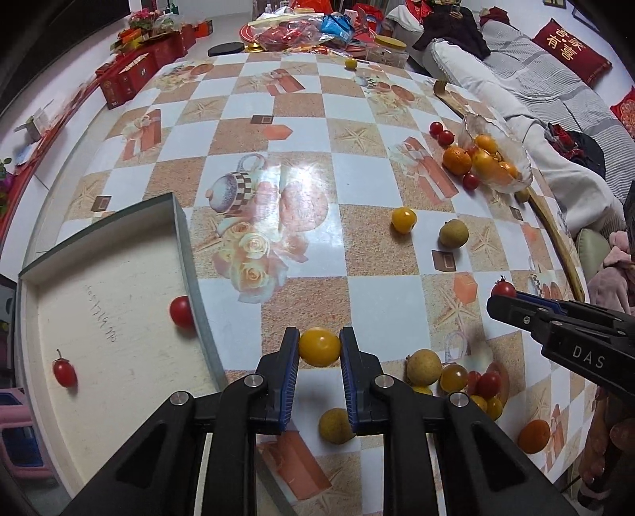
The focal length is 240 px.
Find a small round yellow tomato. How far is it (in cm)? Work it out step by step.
Position in the image: (320, 347)
Endpoints: (320, 327), (320, 367)
Apparent span = 367 - 327 = 40 px
Physical span ≈ 1.9 cm
Distance = focal length * physical span / apparent span = 240 * 1.9 / 40 = 11.4 cm
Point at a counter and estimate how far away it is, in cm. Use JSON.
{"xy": [357, 294], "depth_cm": 18.0}
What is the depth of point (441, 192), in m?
0.23
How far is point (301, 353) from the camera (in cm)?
11.2
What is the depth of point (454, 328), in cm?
18.0
